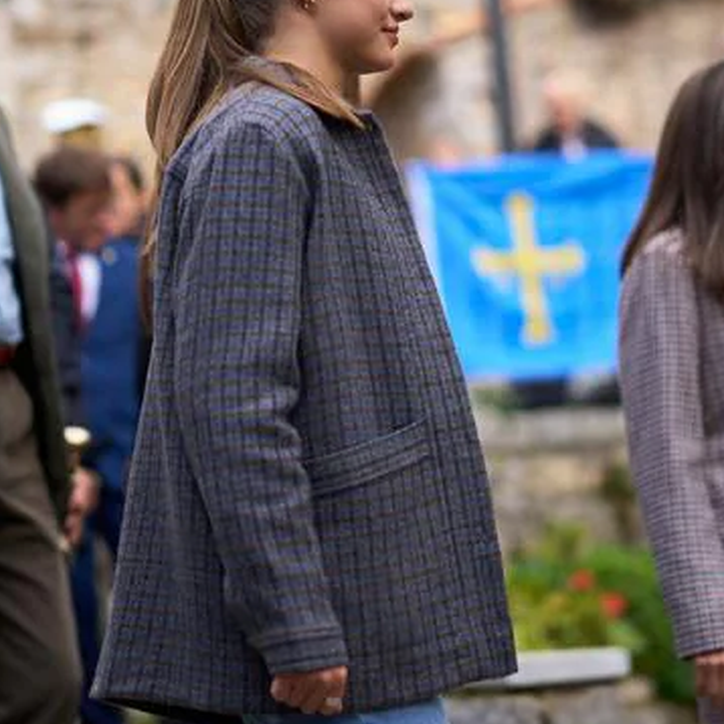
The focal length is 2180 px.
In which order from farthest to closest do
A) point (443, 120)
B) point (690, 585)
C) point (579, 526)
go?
point (443, 120), point (579, 526), point (690, 585)

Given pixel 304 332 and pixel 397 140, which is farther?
pixel 397 140

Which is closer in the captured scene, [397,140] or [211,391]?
[211,391]

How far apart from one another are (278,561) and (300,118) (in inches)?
23.5

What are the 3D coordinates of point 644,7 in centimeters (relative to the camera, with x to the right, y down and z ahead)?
(234, -294, 1802)

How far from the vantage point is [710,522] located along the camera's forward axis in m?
3.87

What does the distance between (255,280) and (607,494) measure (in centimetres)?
849

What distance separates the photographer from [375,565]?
2.76 meters

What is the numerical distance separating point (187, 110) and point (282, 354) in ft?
1.78

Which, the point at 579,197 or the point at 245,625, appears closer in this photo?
the point at 245,625

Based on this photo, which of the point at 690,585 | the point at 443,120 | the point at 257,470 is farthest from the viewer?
the point at 443,120

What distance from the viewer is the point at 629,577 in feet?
31.5

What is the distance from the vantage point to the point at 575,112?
37.4 ft

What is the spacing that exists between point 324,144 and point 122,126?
15.8 meters

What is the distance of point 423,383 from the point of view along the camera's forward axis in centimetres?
283

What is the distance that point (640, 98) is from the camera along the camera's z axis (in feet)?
59.3

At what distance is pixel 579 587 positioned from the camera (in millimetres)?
8911

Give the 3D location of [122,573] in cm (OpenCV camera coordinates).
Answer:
(-32, 28, 290)

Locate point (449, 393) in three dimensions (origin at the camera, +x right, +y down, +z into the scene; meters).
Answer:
(0.12, 0.04, 2.86)

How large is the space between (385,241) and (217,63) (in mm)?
399

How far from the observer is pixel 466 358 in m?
10.7

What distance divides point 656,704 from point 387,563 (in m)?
6.20

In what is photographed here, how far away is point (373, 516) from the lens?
2767mm
